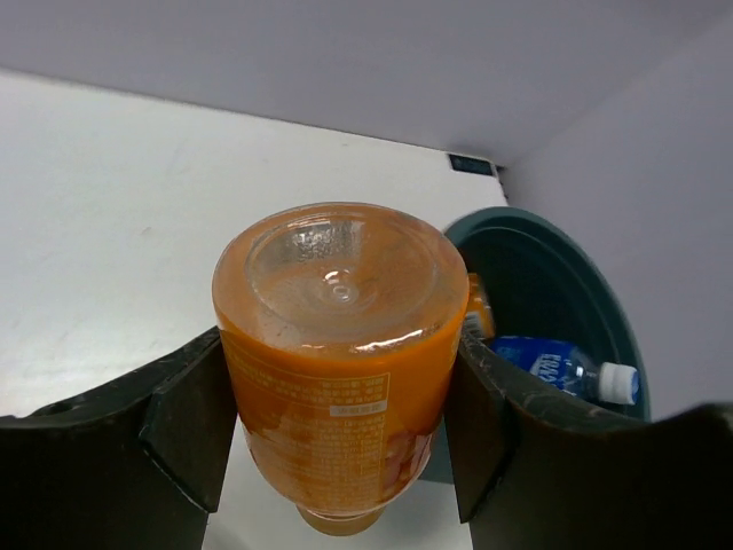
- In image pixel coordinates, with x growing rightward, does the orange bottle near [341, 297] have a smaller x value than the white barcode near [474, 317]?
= yes
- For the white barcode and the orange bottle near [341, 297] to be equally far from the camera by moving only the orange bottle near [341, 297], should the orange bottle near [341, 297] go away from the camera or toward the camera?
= away from the camera
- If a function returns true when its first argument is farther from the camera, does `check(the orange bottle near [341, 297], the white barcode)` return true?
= no
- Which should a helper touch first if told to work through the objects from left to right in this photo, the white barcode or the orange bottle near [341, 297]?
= the orange bottle
